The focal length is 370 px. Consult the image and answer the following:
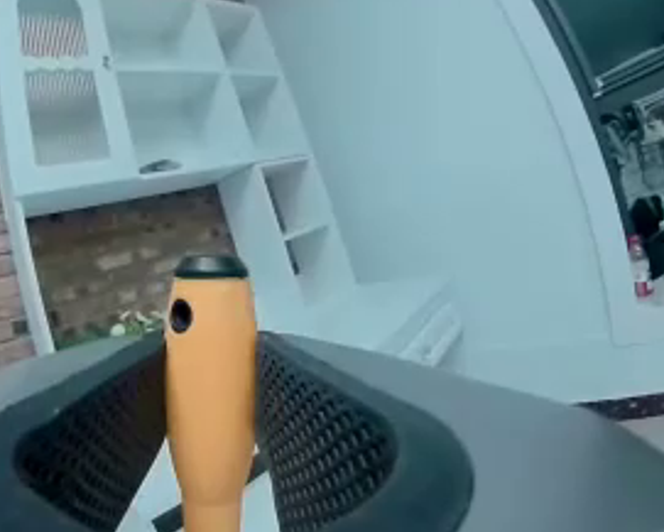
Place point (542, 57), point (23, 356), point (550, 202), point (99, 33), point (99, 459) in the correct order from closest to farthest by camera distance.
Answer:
1. point (99, 459)
2. point (99, 33)
3. point (23, 356)
4. point (542, 57)
5. point (550, 202)

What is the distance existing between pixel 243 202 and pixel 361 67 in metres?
0.759

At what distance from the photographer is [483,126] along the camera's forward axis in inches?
49.64

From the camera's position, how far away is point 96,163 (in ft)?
2.299

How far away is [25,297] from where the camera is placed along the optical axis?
27.74 inches

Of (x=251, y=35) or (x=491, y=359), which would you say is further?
(x=491, y=359)

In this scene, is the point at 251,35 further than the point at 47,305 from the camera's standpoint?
Yes

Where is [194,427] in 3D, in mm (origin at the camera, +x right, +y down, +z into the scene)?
(-37, 49, 106)

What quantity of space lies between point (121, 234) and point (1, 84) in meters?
0.594

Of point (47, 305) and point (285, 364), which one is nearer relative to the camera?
point (285, 364)

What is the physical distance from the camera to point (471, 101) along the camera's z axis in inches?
49.30

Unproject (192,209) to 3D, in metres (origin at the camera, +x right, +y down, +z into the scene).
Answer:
(-0.492, -0.189, 1.254)

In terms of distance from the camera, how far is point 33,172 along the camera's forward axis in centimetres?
58.7

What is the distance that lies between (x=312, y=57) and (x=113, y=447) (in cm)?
170.1

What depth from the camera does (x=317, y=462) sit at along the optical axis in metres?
0.092

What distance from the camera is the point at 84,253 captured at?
94.1cm

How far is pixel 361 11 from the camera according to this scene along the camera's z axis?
1.308 meters

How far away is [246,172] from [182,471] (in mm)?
1119

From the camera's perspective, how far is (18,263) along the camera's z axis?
69.0cm

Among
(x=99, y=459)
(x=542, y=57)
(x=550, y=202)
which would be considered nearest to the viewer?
(x=99, y=459)

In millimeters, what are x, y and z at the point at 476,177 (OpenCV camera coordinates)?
(525, -291, 1334)

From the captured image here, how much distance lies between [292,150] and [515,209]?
31.83 inches

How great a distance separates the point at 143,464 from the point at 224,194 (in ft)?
4.001
